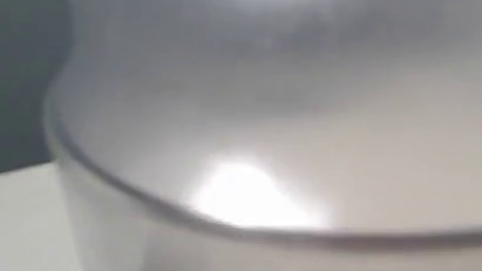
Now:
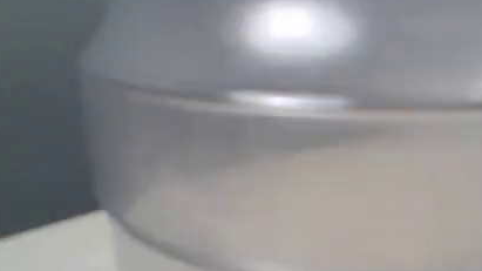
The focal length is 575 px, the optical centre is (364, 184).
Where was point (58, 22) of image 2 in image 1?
out of view
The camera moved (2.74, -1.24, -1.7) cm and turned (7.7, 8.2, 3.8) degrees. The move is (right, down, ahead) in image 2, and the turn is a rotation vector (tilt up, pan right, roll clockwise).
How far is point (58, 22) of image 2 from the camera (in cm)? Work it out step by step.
In image 1: out of view, so can't triangulate
Estimated depth ~ 73.0 cm
